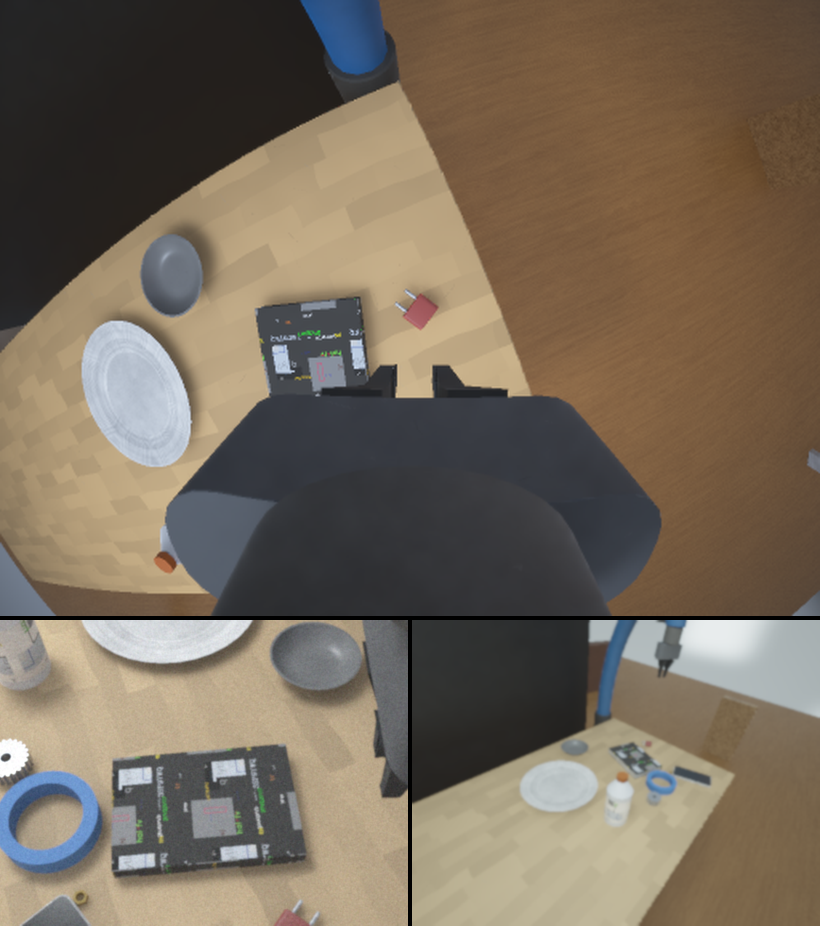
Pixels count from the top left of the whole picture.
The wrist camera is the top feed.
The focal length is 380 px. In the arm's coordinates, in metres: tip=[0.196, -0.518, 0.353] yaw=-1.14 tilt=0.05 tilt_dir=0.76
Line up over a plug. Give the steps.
Plug: pixel (419, 310)
Going straight down, the gripper lands at: (419, 300)
Offset right in the image ≈ 0.000 m
Offset up in the image ≈ -0.012 m
Image right, in the arm's axes = (cos(yaw), sin(yaw)) = (cos(-1.14), sin(-1.14)) = (0.418, -0.909)
Image up, in the arm's axes = (-sin(yaw), cos(yaw)) = (0.909, 0.418)
Move = offset right · image right + offset up · image up = 0.000 · (0.418, -0.909) + (-0.012) · (0.909, 0.418) = (-0.011, -0.005) m
Goal = tip + move = (0.196, -0.518) + (-0.011, -0.005) = (0.185, -0.523) m
Length of the move = √((-0.011)² + (-0.005)²) = 0.012 m
Lined up before moving (within 0.02 m)? 0.012 < 0.02, so yes
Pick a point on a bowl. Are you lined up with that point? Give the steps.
Bowl: pixel (172, 274)
Going straight down, the gripper lands at: (419, 300)
Offset right in the image ≈ -0.335 m
Offset up in the image ≈ 0.032 m
Image right, in the arm's axes = (cos(yaw), sin(yaw)) = (cos(-1.14), sin(-1.14)) = (0.418, -0.909)
Image up, in the arm's axes = (-sin(yaw), cos(yaw)) = (0.909, 0.418)
Move = offset right · image right + offset up · image up = -0.335 · (0.418, -0.909) + 0.032 · (0.909, 0.418) = (-0.111, 0.318) m
Goal = tip + move = (0.196, -0.518) + (-0.111, 0.318) = (0.085, -0.200) m
Length of the move = √((-0.111)² + 0.318²) = 0.337 m
Lined up (within 0.02 m)? 0.337 ≥ 0.02, so no
